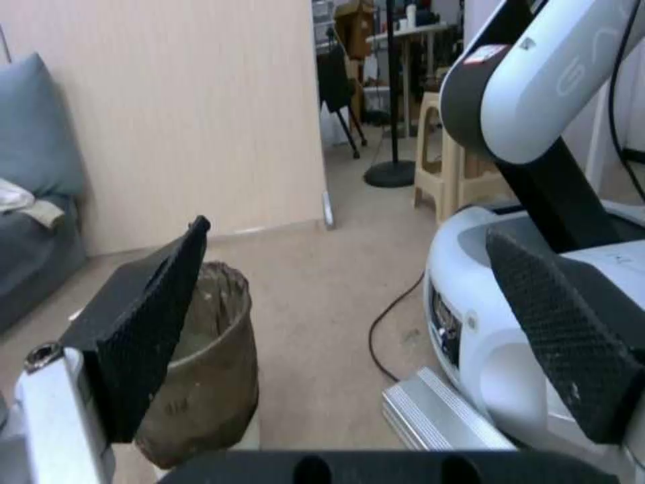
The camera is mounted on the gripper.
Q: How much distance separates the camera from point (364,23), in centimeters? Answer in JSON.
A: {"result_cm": 421.4}
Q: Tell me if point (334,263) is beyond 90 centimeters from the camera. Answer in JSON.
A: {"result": true}
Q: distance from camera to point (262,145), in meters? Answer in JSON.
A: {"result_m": 1.583}
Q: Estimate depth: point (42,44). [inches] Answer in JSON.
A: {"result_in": 55.1}
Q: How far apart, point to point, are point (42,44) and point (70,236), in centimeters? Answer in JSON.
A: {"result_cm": 62.8}
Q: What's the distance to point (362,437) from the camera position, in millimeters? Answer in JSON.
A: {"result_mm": 662}
